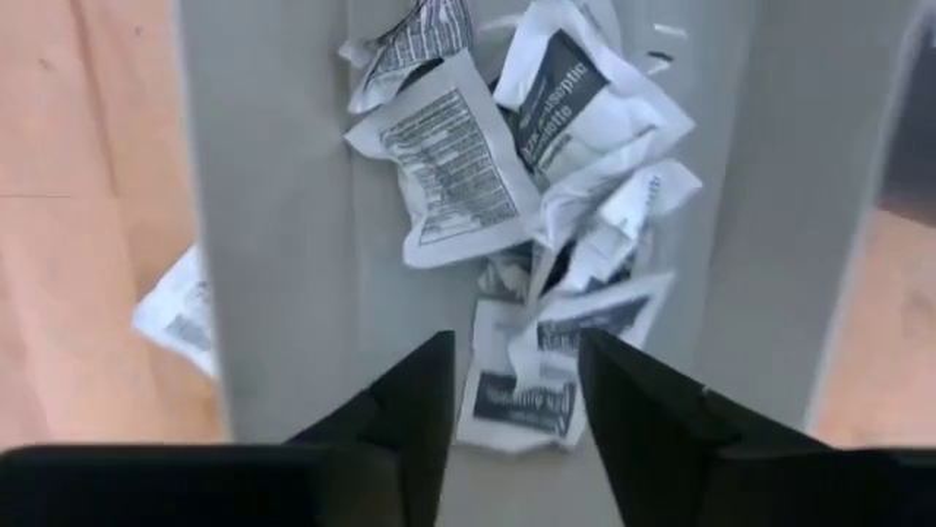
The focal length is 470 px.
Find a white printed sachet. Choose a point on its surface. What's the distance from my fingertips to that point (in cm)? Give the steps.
Where the fingertips would meet: at (515, 346), depth: about 10.9 cm
White printed sachet: at (440, 132), depth: about 14.4 cm
Forward = object depth - fingertip depth = 14.4 - 10.9 = 3.5 cm
Right of the fingertips: about -1.9 cm
Down from the fingertips: about -5.9 cm
Distance = sqrt(forward^2 + right^2 + down^2) = sqrt(3.5^2 + (-1.9)^2 + (-5.9)^2) = 7.1 cm
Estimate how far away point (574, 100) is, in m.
0.134
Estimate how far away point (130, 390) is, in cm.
17.9
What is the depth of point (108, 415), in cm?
18.1
